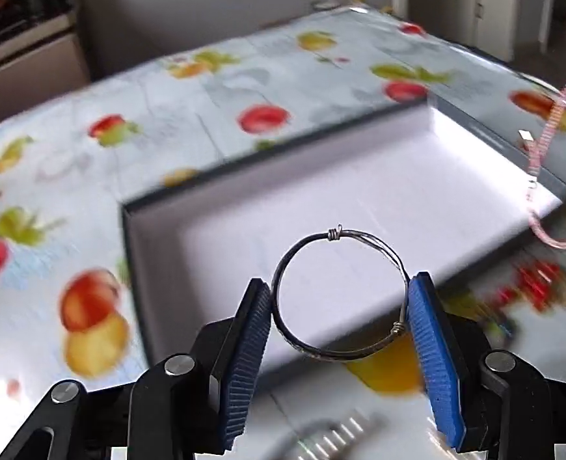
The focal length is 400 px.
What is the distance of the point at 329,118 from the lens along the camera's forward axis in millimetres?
407

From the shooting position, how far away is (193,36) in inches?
53.09

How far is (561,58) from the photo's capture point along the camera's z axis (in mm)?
2000

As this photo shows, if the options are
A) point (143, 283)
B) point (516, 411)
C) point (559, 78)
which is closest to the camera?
point (516, 411)

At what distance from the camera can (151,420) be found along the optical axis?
6.3 centimetres

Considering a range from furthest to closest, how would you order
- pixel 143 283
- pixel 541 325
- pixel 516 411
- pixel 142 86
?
pixel 142 86 > pixel 143 283 > pixel 541 325 > pixel 516 411

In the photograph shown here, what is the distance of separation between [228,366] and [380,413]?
15.6 cm

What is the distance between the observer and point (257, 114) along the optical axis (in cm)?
43.6

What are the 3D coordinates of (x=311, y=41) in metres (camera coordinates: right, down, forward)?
(0.038, -0.289, 0.571)

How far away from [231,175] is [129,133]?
211 millimetres

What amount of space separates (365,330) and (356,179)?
0.509 feet

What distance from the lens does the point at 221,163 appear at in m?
0.310

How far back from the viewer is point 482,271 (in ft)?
0.775

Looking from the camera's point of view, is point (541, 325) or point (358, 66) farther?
point (358, 66)

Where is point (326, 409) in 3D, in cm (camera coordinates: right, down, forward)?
(2.1, 10.2, 20.9)

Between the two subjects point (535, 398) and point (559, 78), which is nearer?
point (535, 398)

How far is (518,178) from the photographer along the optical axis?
10.99 inches

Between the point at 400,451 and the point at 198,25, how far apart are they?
1.483 m

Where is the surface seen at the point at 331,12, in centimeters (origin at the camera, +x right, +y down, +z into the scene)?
(8.1, -40.4, 66.4)

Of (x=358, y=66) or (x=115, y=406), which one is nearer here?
(x=115, y=406)

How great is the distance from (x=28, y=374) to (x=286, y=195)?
257 mm

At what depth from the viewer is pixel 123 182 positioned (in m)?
0.385

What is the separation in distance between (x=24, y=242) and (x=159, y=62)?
1.276 ft
